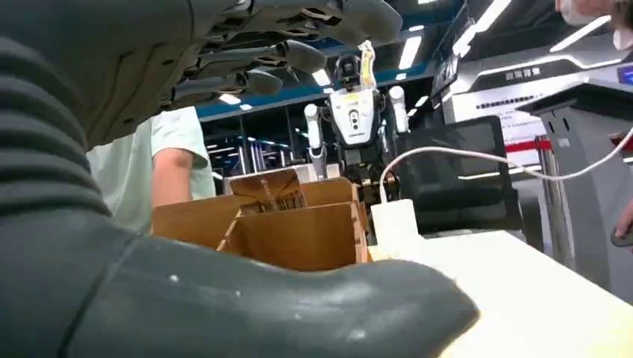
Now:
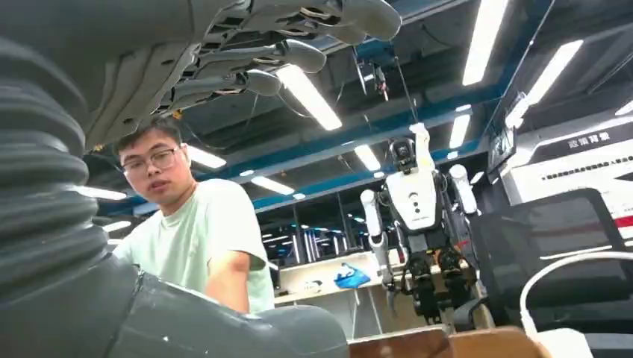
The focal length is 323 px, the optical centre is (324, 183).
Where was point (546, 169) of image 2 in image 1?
[481, 98]
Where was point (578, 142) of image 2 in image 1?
[514, 75]
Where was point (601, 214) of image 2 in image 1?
[496, 138]
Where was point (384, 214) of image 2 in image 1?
[325, 129]
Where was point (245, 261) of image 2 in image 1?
[188, 158]
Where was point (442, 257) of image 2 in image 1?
[372, 170]
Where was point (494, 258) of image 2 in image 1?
[412, 171]
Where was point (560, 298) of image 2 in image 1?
[454, 204]
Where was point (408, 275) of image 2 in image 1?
hidden
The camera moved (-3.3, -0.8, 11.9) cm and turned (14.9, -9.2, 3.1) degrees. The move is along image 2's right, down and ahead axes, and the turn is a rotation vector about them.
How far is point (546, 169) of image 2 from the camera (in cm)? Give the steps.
Same point in image 1: (481, 98)
Lens distortion: small
With the camera's turn undone = (481, 98) rotated by (-14.9, 9.2, -3.1) degrees = (540, 170)
Parallax in x = 540 - 546 = -6 px, too small to triangulate
Depth by eye ≈ 507.2 cm
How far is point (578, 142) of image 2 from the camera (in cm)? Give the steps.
Same point in image 1: (514, 75)
Lens distortion: small
With the camera's turn undone = (514, 75) rotated by (-14.9, 9.2, -3.1) degrees = (573, 144)
Parallax in x = 573 - 578 = -5 px, too small to triangulate
Depth by eye ≈ 504.2 cm
